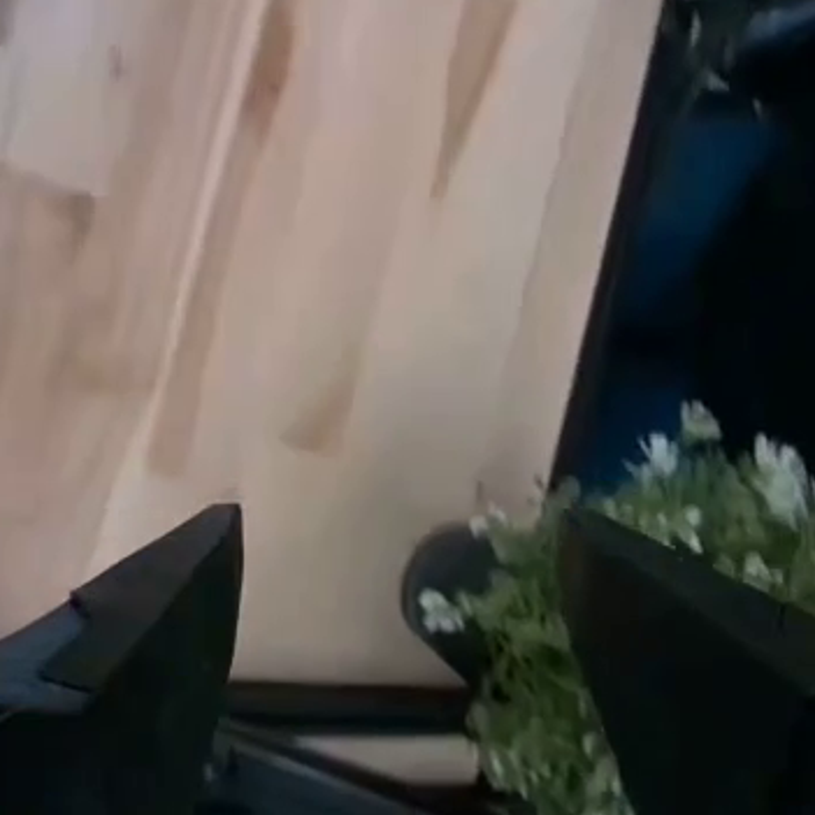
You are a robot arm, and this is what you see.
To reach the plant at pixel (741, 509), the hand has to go right.
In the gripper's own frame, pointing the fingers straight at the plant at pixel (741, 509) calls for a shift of 4.9 inches right and 2.5 inches down.
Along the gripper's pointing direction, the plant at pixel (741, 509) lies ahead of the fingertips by 5.2 inches.
